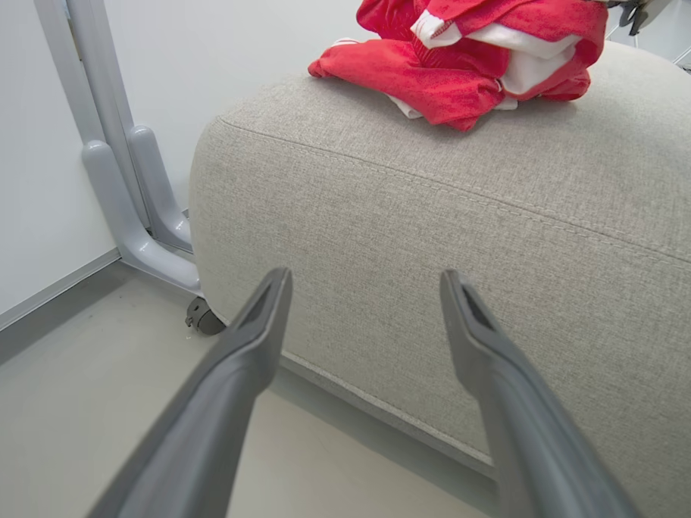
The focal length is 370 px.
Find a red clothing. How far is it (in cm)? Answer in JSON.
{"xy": [454, 78], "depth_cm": 24.6}
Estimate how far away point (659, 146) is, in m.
0.252
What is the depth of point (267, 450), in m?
0.409
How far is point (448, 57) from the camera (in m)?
0.255
